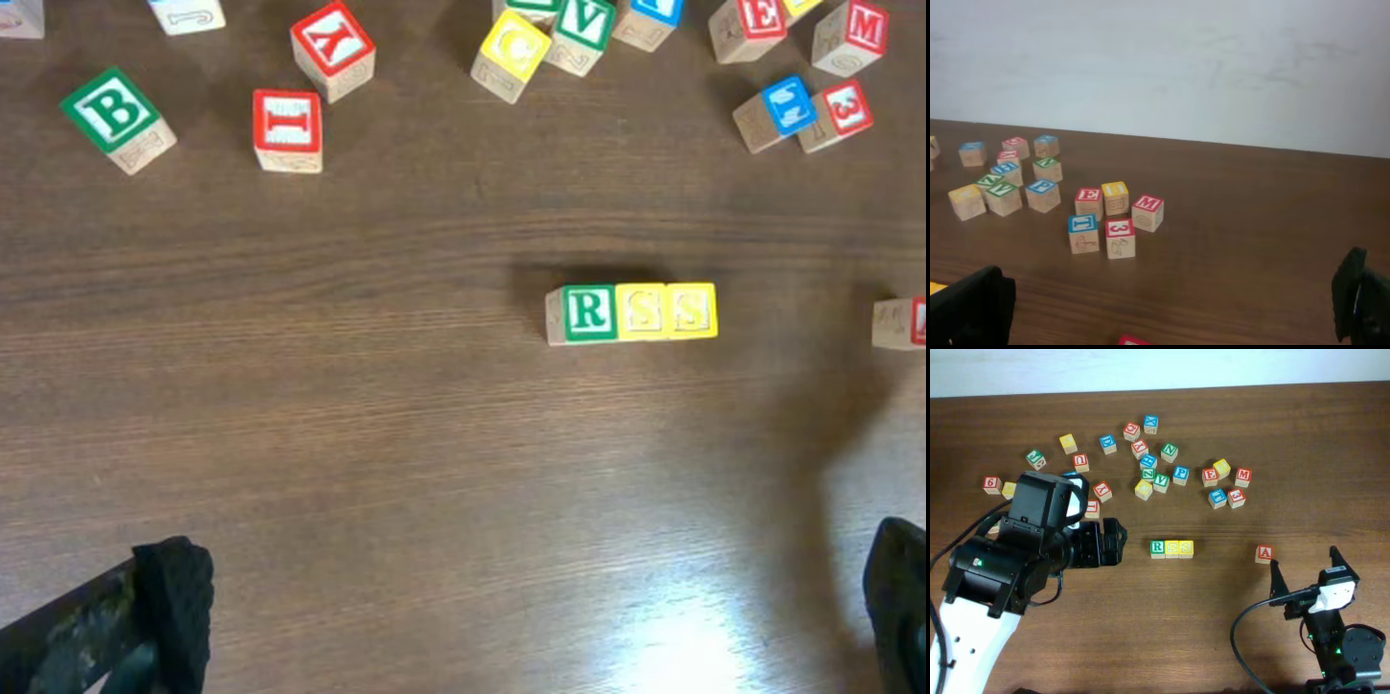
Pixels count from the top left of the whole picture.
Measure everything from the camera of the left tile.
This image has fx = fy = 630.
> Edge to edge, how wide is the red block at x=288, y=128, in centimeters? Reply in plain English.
A grasp on the red block at x=288, y=128 requires a jaw opening of about 3.1 centimeters.
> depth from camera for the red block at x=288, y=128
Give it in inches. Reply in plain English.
The distance from the camera to the red block at x=288, y=128 is 11.8 inches.
